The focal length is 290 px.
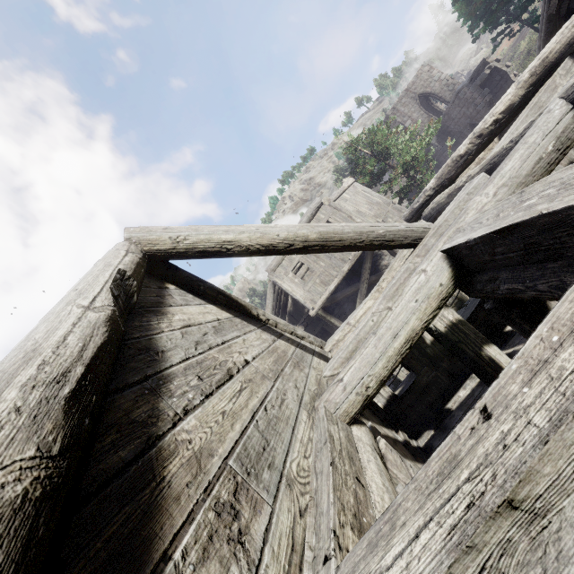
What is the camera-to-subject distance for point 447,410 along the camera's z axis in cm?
668

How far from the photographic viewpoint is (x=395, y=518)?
3.62 feet

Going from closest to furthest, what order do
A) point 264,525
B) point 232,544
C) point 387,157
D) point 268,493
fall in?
point 232,544
point 264,525
point 268,493
point 387,157

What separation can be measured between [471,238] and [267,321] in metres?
3.73

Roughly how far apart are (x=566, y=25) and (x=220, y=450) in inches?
292

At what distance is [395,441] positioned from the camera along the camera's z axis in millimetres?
5145

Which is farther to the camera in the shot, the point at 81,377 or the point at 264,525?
the point at 264,525

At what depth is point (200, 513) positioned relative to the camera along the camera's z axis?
126 centimetres

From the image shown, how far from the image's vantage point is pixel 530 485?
0.79 meters

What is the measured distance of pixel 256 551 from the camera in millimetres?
1274

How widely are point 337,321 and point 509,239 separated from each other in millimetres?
12460

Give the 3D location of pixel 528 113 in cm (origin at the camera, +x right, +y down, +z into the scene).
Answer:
(384, -276, 456)

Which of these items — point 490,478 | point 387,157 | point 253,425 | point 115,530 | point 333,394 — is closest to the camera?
point 490,478

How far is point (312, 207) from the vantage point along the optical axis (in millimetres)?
13875

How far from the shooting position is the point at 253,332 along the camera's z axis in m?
4.38

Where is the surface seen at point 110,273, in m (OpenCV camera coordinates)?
(-1.38, -0.11, 2.24)

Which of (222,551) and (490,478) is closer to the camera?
(490,478)

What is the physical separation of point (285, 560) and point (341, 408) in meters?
1.85

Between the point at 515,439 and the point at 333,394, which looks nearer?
the point at 515,439

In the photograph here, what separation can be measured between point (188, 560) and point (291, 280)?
13.0 metres

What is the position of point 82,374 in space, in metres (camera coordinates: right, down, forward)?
(-0.83, 0.36, 1.17)

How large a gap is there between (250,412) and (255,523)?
2.98 feet

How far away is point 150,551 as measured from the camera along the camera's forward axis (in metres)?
1.02
